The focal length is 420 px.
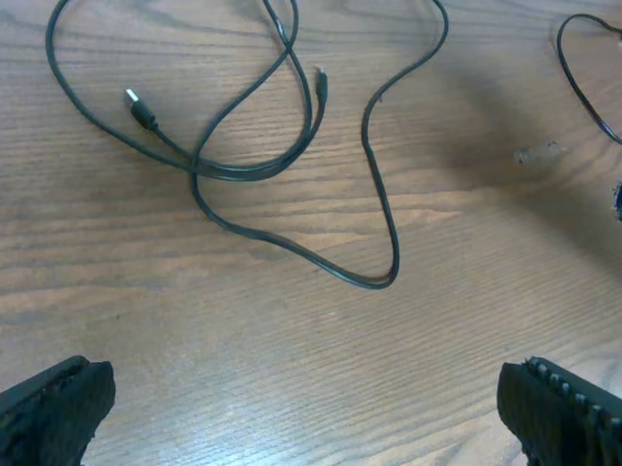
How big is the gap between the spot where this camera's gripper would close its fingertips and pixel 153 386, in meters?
0.219

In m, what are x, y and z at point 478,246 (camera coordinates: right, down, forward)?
(0.159, 0.013, 0.398)

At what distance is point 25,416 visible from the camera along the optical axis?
6.8 centimetres

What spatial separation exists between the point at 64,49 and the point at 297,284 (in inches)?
10.26

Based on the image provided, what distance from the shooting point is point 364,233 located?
363 mm

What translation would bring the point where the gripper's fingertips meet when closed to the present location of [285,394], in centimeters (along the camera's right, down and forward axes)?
(-1.7, 8.2, 20.7)

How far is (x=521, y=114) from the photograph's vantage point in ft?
1.559

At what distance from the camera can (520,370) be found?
0.090 m

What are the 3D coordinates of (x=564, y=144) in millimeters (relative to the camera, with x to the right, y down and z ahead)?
(292, -102, 483)

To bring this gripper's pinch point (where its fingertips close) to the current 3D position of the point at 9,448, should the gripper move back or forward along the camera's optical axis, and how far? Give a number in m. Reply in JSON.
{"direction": "back", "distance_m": 0.030}

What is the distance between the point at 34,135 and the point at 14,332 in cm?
14.0

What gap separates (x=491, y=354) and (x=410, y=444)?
110 mm

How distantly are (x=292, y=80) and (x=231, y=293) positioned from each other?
0.672ft

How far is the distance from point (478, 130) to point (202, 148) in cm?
28.9

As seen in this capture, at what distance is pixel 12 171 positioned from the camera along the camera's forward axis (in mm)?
290

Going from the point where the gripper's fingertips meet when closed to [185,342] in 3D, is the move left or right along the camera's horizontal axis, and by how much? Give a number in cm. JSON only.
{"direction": "left", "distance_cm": 8.6}

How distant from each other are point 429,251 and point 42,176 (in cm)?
31.3

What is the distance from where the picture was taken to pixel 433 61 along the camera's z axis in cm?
45.6

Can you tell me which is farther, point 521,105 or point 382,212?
point 521,105

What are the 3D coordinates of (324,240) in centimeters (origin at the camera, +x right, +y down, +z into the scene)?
(1.1, 0.6, 34.9)

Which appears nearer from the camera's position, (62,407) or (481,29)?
(62,407)

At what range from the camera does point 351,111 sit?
0.400m

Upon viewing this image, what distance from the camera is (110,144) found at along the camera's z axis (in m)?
0.317

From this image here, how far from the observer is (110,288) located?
28.7cm

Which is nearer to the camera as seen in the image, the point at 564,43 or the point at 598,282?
the point at 598,282

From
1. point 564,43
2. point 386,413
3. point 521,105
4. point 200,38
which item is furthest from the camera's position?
point 564,43

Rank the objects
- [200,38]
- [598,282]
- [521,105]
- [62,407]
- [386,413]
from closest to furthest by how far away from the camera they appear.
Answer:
[62,407]
[386,413]
[200,38]
[598,282]
[521,105]
